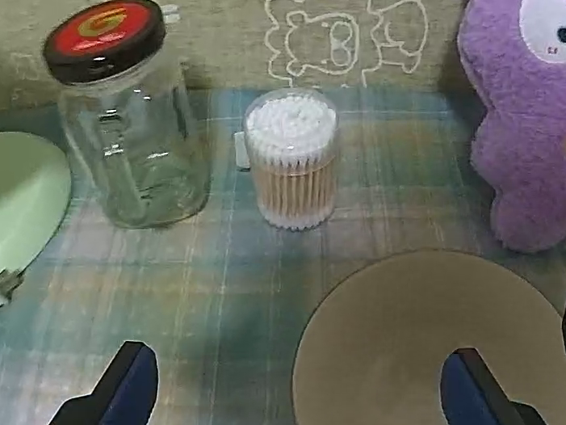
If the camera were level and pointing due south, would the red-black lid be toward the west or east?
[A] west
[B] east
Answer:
B
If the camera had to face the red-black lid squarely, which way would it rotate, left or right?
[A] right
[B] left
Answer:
B
